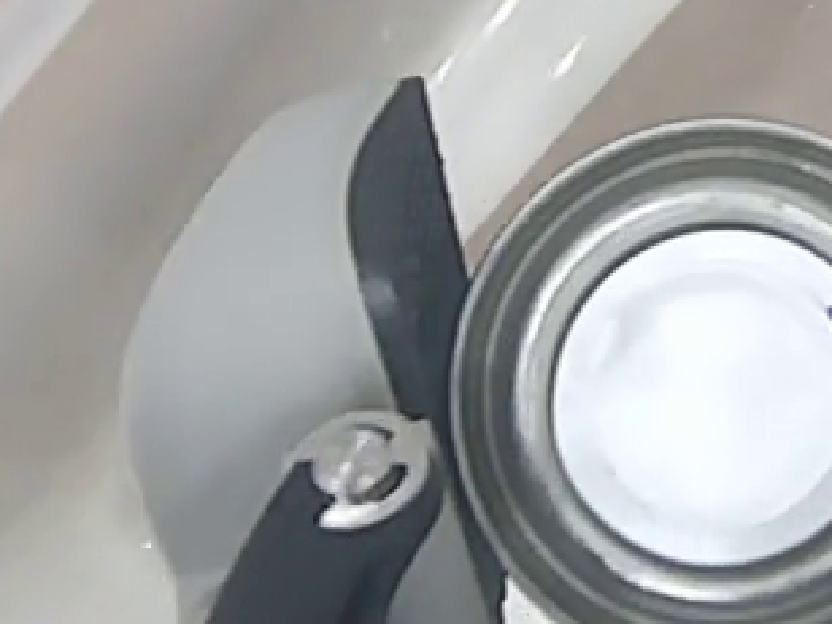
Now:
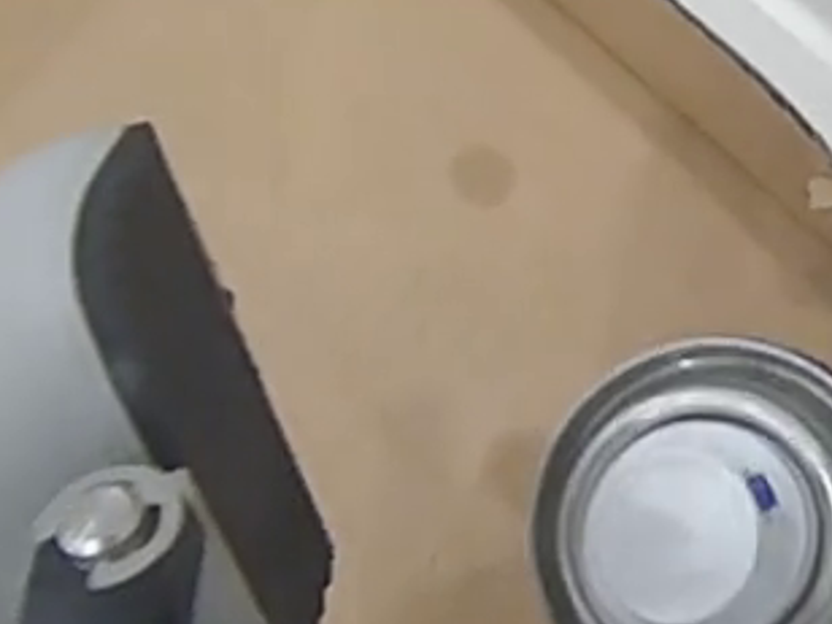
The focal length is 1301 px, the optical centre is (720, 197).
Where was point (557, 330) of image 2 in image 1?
out of view
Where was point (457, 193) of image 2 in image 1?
out of view
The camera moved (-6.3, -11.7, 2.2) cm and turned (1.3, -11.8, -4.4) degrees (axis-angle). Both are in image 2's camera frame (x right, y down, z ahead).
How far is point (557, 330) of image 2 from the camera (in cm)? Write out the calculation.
Same point in image 1: out of view, so can't triangulate
Depth by eye ≈ 24.5 cm
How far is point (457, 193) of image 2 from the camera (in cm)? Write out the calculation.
Same point in image 1: out of view, so can't triangulate
Depth by eye ≈ 25.4 cm
